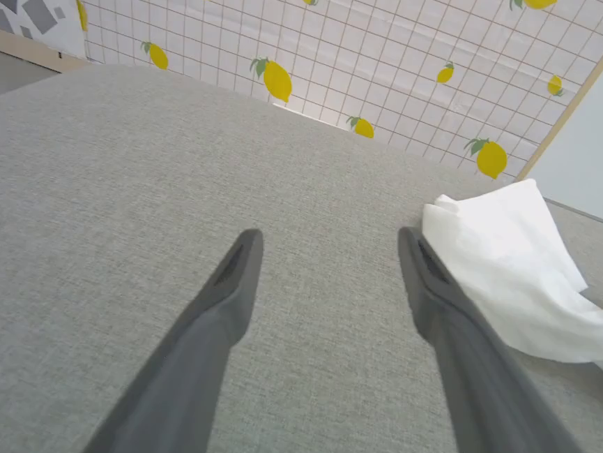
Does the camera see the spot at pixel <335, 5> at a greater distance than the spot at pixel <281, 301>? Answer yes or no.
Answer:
yes
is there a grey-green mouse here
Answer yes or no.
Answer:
no
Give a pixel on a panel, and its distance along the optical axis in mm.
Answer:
<360, 60>, 785mm
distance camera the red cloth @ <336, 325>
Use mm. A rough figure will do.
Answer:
not in the image
